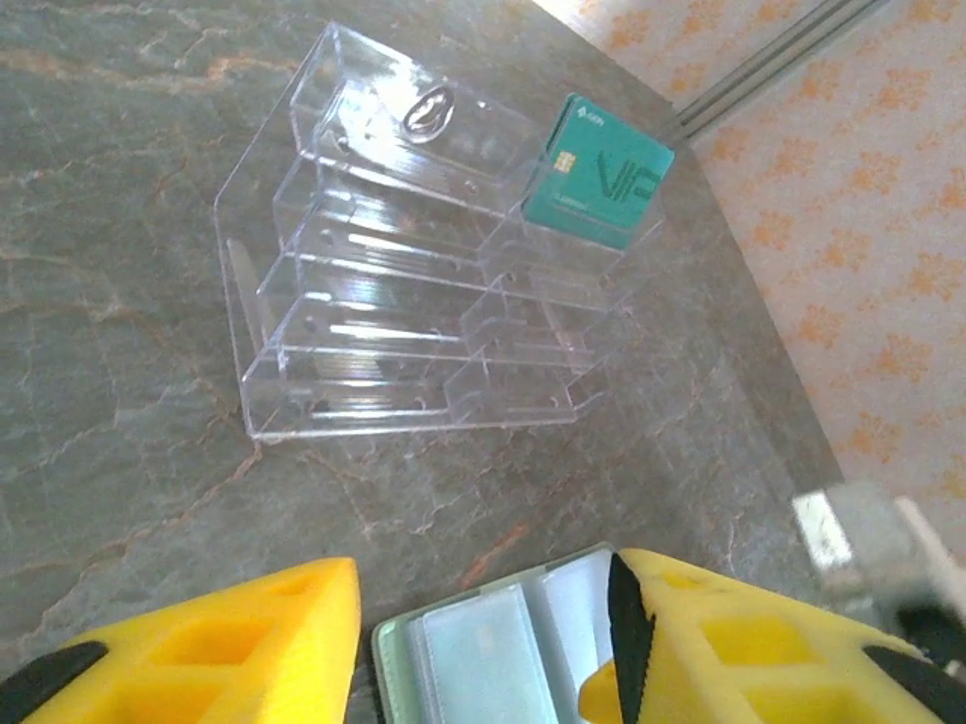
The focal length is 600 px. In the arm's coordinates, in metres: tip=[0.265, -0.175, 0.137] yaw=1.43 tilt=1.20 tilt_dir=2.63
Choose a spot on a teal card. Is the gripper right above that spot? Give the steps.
Teal card: pixel (609, 166)
Where the gripper would land: (188, 664)
Offset right in the image ≈ 0.099 m
Offset up in the image ≈ 0.211 m
Image right, in the arm's axes = (cos(yaw), sin(yaw)) = (cos(1.43), sin(1.43)) = (0.140, 0.990)
Image up, in the arm's axes = (-sin(yaw), cos(yaw)) = (-0.990, 0.140)
Move = offset right · image right + offset up · image up = 0.099 · (0.140, 0.990) + 0.211 · (-0.990, 0.140) = (-0.195, 0.128) m
Target = tip + move = (0.265, -0.175) + (-0.195, 0.128) = (0.070, -0.047) m
Length of the move = √((-0.195)² + 0.128²) = 0.233 m
Lined up (within 0.02 m)? 0.233 ≥ 0.02, so no
